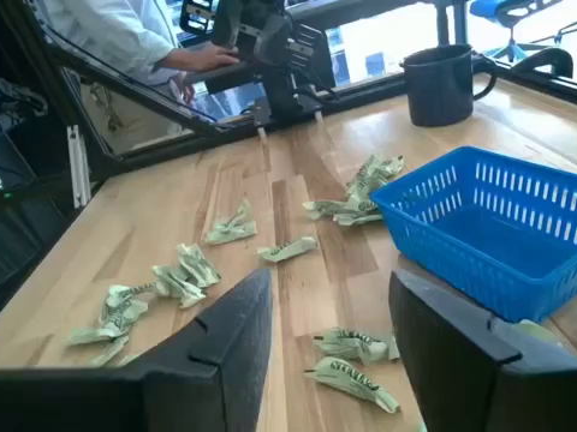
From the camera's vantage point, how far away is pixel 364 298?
299mm

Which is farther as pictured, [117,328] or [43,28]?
[43,28]

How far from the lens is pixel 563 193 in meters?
0.282

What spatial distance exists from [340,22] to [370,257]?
0.436 m

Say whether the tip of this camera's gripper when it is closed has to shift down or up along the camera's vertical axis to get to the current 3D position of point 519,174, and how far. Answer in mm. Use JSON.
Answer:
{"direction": "up", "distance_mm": 53}

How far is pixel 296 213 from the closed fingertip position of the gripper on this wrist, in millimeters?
328

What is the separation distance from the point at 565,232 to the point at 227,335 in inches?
12.17

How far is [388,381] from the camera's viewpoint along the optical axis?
23.6 cm

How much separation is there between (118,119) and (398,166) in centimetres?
52.4

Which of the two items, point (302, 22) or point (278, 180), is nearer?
point (278, 180)

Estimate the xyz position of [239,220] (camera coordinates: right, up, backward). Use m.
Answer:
(-0.056, -0.005, -0.453)

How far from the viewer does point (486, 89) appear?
56.9 cm

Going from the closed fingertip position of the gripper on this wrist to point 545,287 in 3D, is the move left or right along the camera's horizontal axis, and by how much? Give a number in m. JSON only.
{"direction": "right", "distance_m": 0.131}

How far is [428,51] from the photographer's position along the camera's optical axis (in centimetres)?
55.0

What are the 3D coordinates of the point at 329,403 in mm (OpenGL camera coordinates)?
(25, -114, -234)

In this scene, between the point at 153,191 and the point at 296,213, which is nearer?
the point at 296,213

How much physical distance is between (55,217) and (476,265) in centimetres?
64.3

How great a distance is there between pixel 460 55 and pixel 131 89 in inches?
19.58

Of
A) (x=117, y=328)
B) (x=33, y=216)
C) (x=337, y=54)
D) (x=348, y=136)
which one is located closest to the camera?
(x=117, y=328)

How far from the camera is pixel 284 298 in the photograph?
12.72 inches

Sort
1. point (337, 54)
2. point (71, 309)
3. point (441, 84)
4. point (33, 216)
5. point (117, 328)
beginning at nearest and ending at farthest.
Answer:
point (117, 328)
point (71, 309)
point (441, 84)
point (33, 216)
point (337, 54)

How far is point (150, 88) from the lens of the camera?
663mm

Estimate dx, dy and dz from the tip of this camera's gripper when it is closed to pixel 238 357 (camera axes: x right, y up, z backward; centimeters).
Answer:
(-2.2, -0.6, 4.0)

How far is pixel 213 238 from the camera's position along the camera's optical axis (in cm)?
43.3

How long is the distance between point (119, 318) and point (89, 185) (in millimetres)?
390

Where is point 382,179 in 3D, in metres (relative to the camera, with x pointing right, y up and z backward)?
(0.107, 0.041, -0.438)

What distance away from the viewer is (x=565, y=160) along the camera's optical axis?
38.4cm
